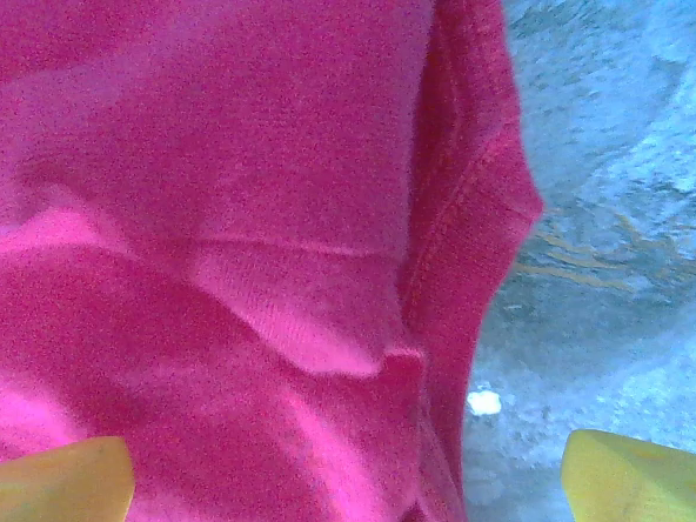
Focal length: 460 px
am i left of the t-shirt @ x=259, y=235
No.
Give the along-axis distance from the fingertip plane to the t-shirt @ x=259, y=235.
Approximately 0.6 cm.
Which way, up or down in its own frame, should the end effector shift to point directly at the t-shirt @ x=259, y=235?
Up.
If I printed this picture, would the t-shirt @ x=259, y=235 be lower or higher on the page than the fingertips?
Higher.
